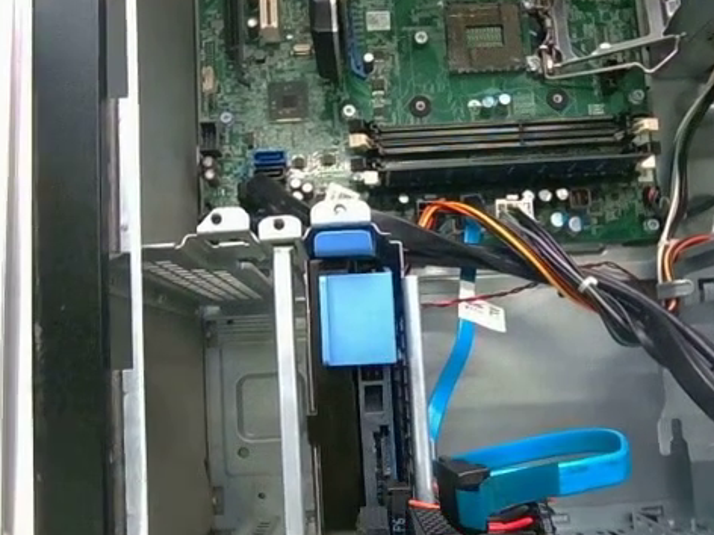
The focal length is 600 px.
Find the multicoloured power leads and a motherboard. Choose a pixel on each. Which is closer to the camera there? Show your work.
Multicoloured power leads: pixel (515, 525), depth ≈ 17.5 cm
Motherboard: pixel (487, 58), depth ≈ 33.1 cm
Compare the depths: 17.5 < 33.1
Answer: multicoloured power leads
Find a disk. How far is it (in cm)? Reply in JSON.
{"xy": [353, 315], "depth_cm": 17.6}
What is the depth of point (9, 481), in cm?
33.2
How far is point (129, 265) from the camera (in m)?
0.168
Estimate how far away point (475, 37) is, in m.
0.333
